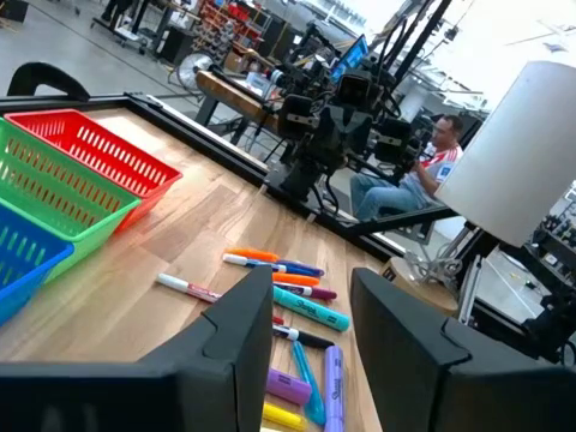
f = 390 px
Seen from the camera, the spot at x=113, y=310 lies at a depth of 31.2 cm.
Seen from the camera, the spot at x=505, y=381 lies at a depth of 4.7 cm.
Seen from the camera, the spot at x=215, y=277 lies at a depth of 42.9 cm.
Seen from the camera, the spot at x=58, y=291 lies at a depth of 29.9 cm.
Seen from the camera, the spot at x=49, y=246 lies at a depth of 25.9 cm.
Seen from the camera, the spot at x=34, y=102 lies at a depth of 51.3 cm.
